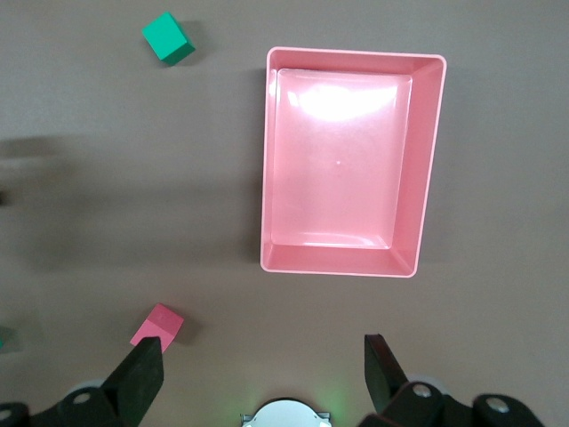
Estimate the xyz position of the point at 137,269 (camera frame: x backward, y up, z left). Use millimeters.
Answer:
(-644, -103, 280)

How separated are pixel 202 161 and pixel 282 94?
0.175 m

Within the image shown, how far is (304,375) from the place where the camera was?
69.8 centimetres

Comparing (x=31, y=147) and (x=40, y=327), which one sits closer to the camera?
(x=31, y=147)

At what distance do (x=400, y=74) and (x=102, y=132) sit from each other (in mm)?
503

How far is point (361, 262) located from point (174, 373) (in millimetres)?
450

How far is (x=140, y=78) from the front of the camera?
1.828 feet

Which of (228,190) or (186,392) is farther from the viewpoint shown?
(186,392)

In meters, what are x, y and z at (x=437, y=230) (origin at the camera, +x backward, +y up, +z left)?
(-0.615, -0.029, -0.271)

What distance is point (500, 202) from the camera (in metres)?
0.600

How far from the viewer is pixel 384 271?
0.542 meters

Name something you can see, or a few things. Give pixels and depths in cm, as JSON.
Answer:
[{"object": "pink tray", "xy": [427, 168], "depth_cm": 50.3}]

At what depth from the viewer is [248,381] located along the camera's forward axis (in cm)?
70.4

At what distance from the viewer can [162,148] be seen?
0.585 m

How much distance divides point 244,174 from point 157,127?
16.5cm

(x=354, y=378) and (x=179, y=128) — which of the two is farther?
(x=354, y=378)

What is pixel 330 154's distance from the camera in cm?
58.5

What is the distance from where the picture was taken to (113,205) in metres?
0.612
